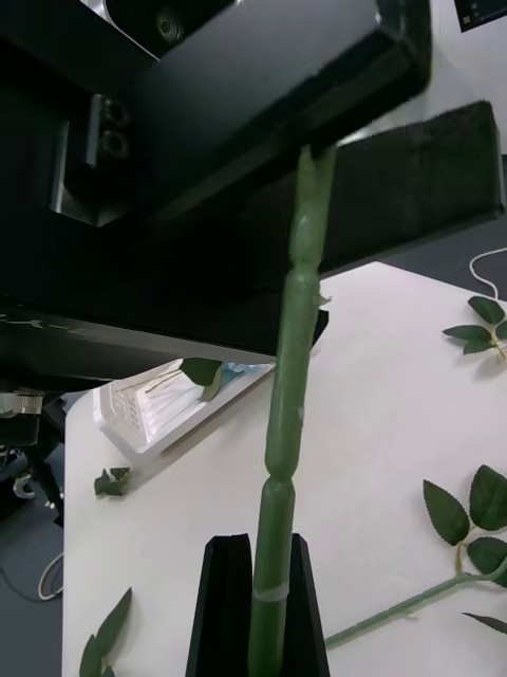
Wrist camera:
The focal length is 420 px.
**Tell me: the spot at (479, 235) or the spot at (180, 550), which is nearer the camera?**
The spot at (180, 550)

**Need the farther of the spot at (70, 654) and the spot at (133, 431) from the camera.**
The spot at (133, 431)

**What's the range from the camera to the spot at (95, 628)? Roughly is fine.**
~0.51 m

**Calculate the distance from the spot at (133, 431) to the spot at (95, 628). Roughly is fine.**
~0.28 m

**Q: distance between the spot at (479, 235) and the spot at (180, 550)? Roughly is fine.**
~1.99 m

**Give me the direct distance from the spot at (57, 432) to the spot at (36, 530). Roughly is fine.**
~1.32 m

